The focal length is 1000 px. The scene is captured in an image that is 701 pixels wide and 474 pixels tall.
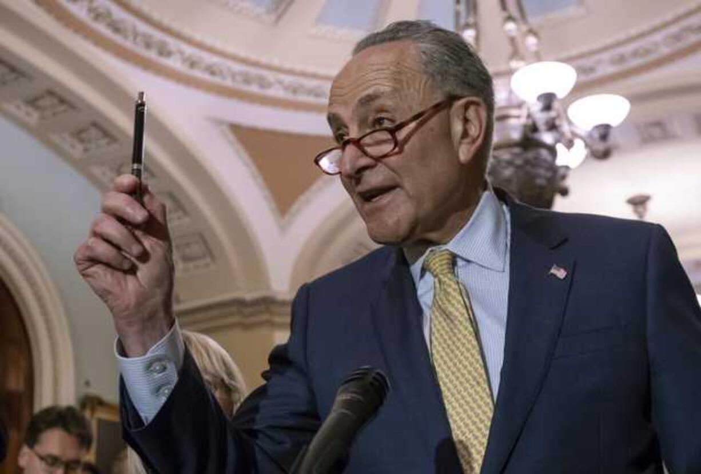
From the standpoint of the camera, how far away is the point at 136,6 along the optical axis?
22.8 feet

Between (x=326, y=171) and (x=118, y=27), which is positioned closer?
(x=326, y=171)

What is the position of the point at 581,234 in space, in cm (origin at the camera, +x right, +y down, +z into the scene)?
(36, 0, 155)

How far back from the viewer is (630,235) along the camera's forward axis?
1.51m

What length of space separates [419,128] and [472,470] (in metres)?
0.50

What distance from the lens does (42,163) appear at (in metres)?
7.31

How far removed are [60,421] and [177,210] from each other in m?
4.49

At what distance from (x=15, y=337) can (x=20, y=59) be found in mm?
1940

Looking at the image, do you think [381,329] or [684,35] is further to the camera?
[684,35]

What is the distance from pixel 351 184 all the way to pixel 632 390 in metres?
0.49

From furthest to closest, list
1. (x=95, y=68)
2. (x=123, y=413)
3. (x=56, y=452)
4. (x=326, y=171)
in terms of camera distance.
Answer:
(x=95, y=68) > (x=56, y=452) > (x=326, y=171) > (x=123, y=413)

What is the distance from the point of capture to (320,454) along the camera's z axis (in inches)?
41.2

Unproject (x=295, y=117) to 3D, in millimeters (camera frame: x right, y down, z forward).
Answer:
(-447, -979, 8227)

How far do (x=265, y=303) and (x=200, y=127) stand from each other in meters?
1.53

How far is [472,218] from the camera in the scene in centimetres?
157

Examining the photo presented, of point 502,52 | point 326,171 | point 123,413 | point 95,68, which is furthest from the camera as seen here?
point 502,52

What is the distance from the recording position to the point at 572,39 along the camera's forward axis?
26.2 ft

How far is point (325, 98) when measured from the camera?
823cm

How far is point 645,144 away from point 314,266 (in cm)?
301

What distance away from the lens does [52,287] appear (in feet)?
23.1

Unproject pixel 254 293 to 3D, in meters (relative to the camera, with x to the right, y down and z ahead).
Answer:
(-0.79, 0.46, 8.23)

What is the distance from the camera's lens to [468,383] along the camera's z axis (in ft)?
4.61
